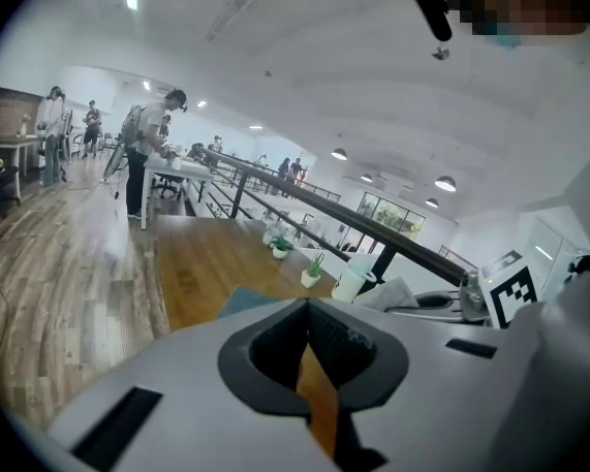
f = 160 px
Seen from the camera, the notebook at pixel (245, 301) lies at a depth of 37.0 cm.
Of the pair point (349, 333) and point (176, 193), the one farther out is point (176, 193).
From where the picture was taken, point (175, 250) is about 43.9 cm away.
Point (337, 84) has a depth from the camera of 239.5 cm.
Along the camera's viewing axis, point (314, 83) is 262.2 cm out.
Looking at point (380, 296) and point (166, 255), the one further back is point (166, 255).
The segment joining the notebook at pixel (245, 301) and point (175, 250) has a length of 29.1 cm.
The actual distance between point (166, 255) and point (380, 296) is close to 54.7 cm.
